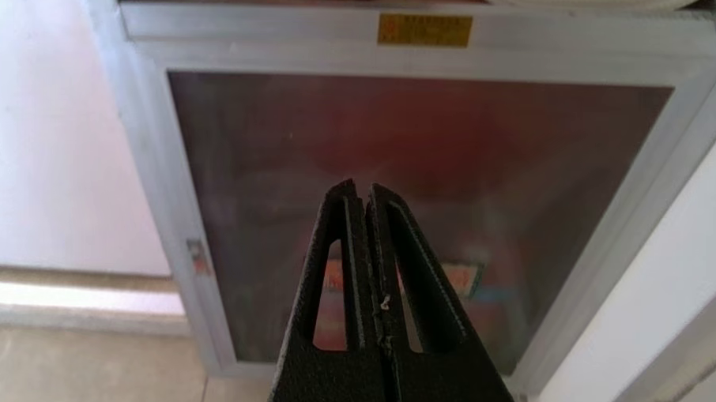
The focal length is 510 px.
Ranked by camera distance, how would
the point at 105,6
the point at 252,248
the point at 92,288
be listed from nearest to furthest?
the point at 105,6 → the point at 252,248 → the point at 92,288

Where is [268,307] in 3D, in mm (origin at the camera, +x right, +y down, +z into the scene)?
(-161, 190, 900)

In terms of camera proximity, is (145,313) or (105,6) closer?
(105,6)

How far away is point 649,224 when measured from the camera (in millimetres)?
722

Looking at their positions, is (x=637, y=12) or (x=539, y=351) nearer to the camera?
(x=637, y=12)

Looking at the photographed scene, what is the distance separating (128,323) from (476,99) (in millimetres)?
1093

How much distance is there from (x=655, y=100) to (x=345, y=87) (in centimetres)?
34.1

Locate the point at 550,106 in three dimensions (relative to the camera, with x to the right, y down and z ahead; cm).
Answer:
(21.5, -10.7, 59.8)

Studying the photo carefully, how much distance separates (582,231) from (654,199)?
0.096 metres

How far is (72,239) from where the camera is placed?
1.110 m

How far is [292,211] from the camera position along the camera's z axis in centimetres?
72.7

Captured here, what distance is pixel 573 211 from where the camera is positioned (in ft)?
2.347

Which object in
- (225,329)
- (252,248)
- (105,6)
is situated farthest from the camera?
(225,329)

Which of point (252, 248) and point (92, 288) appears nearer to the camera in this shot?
point (252, 248)

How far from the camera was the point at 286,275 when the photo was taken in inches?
32.70

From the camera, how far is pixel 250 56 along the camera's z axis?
0.556 m

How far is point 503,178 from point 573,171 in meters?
0.084

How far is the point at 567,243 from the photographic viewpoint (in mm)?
760

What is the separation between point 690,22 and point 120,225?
102.6cm

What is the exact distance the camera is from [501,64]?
0.559 m

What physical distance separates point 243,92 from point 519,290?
54.0cm

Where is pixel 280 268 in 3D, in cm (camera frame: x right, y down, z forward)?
(-12.7, 11.0, 82.0)

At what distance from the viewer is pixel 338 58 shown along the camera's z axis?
0.556m
